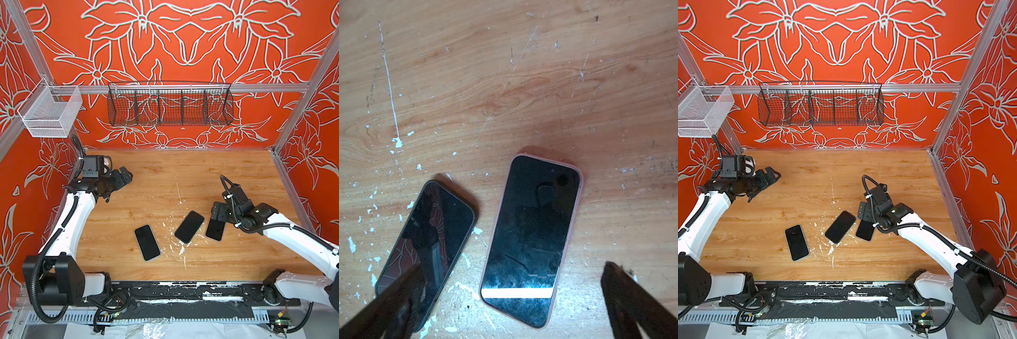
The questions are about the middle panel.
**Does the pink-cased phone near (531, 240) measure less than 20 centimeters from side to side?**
Yes

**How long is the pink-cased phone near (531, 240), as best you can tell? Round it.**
Around 15 centimeters

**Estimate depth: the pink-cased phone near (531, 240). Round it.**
Around 19 centimeters

